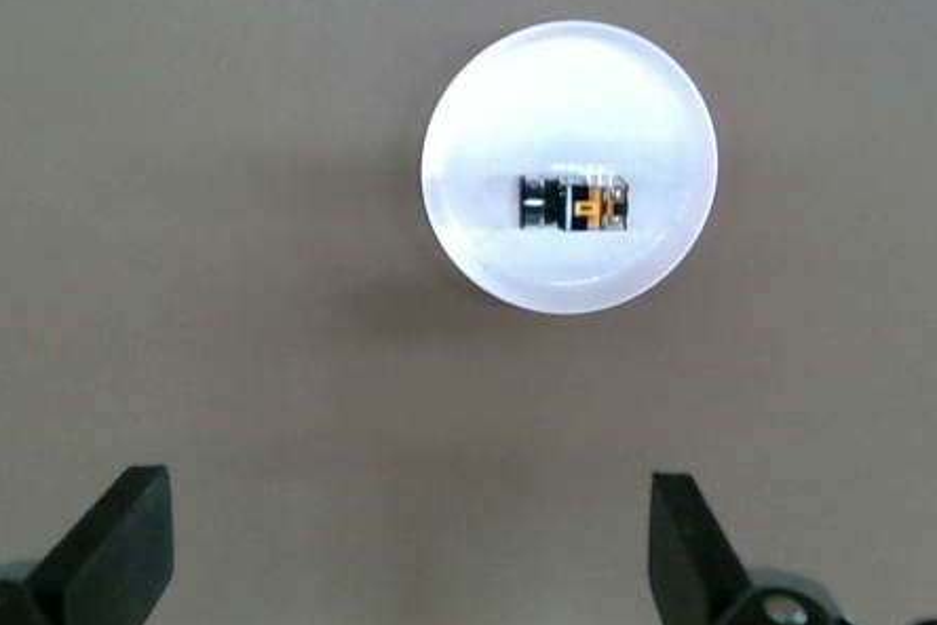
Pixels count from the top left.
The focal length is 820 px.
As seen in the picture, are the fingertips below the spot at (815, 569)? no
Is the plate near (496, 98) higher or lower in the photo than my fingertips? higher
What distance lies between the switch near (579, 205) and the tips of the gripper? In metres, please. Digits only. 0.343
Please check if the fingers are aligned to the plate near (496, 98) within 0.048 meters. no
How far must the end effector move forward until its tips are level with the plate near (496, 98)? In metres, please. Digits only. 0.356
